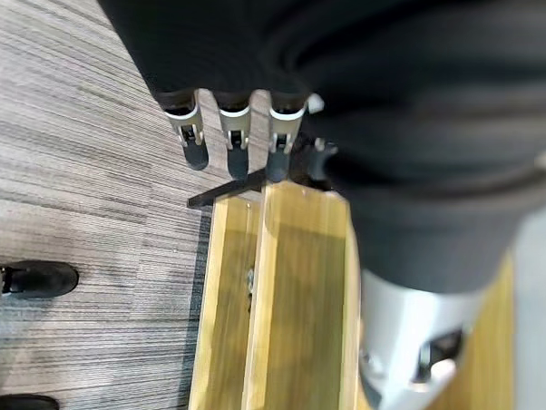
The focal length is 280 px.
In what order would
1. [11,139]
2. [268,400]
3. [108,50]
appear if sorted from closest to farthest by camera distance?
[268,400], [11,139], [108,50]

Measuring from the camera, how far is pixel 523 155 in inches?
1.66

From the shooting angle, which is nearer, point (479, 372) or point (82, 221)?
point (479, 372)

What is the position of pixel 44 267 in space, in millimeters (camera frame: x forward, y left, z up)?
(494, 394, -108)

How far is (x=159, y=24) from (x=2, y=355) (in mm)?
664

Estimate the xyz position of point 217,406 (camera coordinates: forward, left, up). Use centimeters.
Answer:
(55.9, 11.3, -41.2)

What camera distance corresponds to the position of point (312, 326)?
493 millimetres

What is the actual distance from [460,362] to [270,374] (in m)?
0.28

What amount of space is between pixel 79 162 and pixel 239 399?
1.910ft

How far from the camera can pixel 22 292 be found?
1.504 feet

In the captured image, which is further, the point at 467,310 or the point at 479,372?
the point at 479,372

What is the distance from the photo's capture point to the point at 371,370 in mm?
74

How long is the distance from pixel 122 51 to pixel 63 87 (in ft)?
0.49

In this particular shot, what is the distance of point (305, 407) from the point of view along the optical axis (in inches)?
18.19

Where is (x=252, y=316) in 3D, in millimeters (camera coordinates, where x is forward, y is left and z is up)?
(438, 32, -176)

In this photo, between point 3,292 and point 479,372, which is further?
point 3,292

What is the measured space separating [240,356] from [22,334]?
0.40m

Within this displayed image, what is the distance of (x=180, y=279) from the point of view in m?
0.65

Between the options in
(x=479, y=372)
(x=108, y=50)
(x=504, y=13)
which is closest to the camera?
(x=504, y=13)

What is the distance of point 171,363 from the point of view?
61.8cm

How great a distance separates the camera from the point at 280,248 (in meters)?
0.47

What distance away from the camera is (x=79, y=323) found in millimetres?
534

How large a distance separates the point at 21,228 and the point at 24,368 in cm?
24.4
